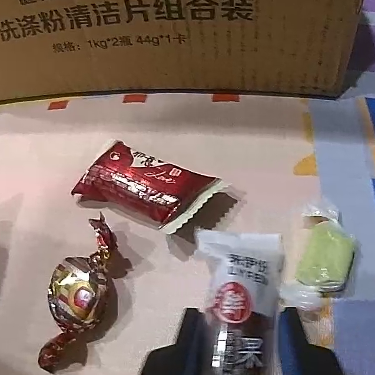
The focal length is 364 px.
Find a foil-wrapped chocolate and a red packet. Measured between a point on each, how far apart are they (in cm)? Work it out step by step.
Foil-wrapped chocolate: pixel (79, 293), depth ≈ 11.7 cm
Red packet: pixel (147, 183), depth ≈ 13.7 cm
Offset across the image ≈ 4.5 cm
Depth offset = 13.7 - 11.7 = 2.0 cm
Total distance = √(offset across the image² + depth offset²) = √(4.5² + 2.0²) = 4.9 cm
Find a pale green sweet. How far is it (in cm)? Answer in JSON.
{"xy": [323, 258], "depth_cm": 13.1}
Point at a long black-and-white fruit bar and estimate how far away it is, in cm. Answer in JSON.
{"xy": [238, 347], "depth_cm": 10.8}
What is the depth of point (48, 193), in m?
0.158
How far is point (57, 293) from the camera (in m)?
0.117
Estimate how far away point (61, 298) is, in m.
0.116
